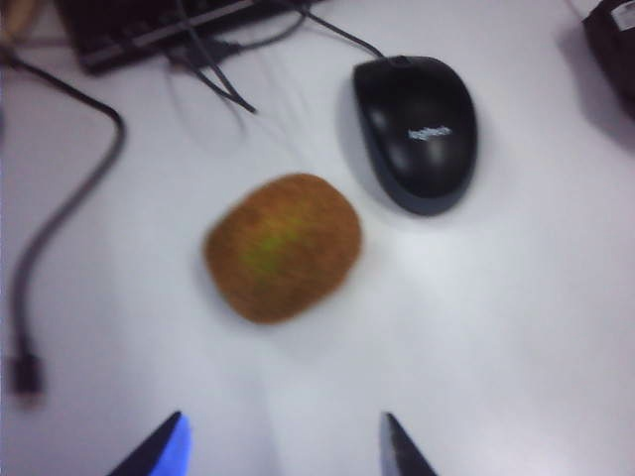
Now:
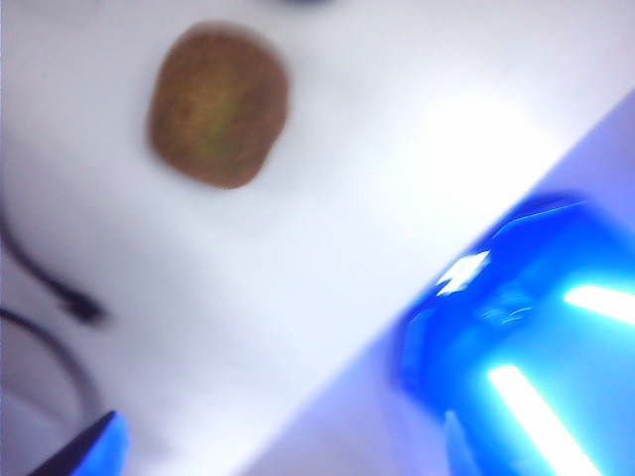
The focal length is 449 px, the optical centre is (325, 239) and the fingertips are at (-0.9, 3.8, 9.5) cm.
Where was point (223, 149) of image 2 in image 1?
[265, 265]
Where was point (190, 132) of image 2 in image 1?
[245, 238]
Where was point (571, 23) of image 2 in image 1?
out of view
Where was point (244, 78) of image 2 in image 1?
[318, 218]
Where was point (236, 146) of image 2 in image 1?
[279, 269]
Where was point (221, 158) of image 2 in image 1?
[258, 272]
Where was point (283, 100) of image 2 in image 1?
[346, 261]
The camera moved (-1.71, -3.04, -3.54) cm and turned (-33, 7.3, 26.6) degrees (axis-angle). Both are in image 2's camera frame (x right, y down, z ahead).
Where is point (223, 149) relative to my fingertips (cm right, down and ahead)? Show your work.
Same point in image 1: (265, 265)
Lens distortion: small
Corrected for the turn = (265, 265) rotated by (33, -7.3, -26.6) degrees = (149, 36)
Disparity in y = 36 - 149 = -113 px
Pixels from centre = 36 - 239 = -203 px
Depth = (focal length * move down - pixels from centre * move ahead) / disparity = (449 * (-3.04) - (-203) * (-3.54)) / (-113) = (-1364.96 - 718.62) / (-113) = -2083.58 / (-113) = 18.4 cm
Right of the camera = (x - centre x) * depth / focal length = (223 - 325) * 18.4 / 449 = -4.2 cm
Down from the camera = (y - centre y) * depth / focal length = (149 - 239) * 18.4 / 449 = -3.7 cm
Offset = (right, down, depth) - fingertips = (-4.2, -3.7, 18.4) - (-0.9, 3.8, 9.5) = (-3.3, -7.5, 8.9) cm
Between the fingers? no
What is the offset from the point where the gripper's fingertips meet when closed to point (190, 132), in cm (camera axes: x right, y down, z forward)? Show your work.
Same point in image 1: (245, 238)
Lens distortion: small
Corrected for the turn = (245, 238) rotated by (33, -7.3, -26.6) degrees = (108, 16)
Disparity in y = 16 - 132 = -116 px
Pixels from centre = 16 - 239 = -223 px
Depth = (focal length * move down - pixels from centre * move ahead) / disparity = (449 * (-3.04) - (-223) * (-3.54)) / (-116) = (-1364.96 - 789.42) / (-116) = -2154.38 / (-116) = 18.6 cm
Right of the camera = (x - centre x) * depth / focal length = (190 - 325) * 18.6 / 449 = -5.6 cm
Down from the camera = (y - centre y) * depth / focal length = (132 - 239) * 18.6 / 449 = -4.4 cm
Offset = (right, down, depth) - fingertips = (-5.6, -4.4, 18.6) - (-0.9, 3.8, 9.5) = (-4.7, -8.2, 9.1) cm
Between the fingers? no
